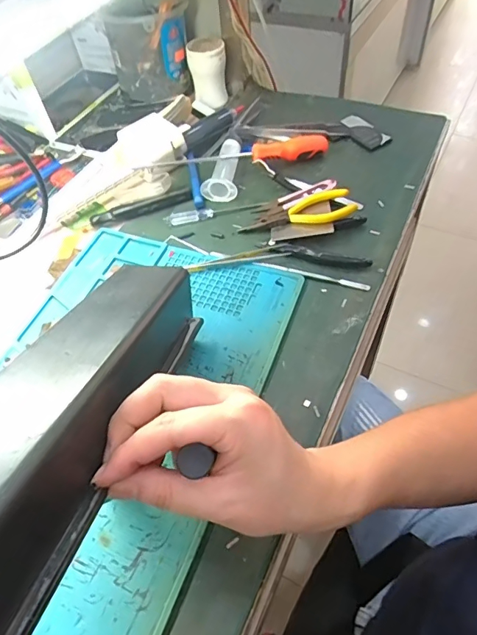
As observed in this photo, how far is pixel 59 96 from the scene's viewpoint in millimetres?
800

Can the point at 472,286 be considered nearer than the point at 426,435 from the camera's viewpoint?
No

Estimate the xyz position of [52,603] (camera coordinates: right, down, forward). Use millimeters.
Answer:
(-126, 194, 309)

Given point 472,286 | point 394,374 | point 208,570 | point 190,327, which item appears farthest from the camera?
point 472,286

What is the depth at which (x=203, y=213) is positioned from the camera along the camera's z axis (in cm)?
53.4

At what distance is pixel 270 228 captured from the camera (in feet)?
1.676

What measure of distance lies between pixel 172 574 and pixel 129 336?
0.168 meters

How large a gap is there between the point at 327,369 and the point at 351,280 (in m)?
0.105

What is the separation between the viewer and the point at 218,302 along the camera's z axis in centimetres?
45.8

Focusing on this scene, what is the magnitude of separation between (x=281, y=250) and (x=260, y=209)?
80 millimetres

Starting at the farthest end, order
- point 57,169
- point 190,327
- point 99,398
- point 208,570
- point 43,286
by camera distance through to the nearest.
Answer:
point 57,169, point 43,286, point 190,327, point 208,570, point 99,398

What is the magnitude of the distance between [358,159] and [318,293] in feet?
0.768

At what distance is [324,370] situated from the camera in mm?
401

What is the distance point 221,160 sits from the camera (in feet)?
1.849

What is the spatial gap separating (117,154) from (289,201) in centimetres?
24.8

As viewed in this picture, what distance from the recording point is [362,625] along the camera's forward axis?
496mm

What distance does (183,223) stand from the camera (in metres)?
0.530

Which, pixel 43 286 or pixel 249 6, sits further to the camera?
pixel 249 6

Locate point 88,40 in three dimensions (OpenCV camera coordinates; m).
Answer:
(-0.242, -0.448, 0.736)

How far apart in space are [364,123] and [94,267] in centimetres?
40.5

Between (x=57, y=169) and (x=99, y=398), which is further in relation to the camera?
(x=57, y=169)

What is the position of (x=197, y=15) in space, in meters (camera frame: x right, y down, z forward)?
(-0.061, -0.455, 0.684)

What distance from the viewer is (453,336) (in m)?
1.353
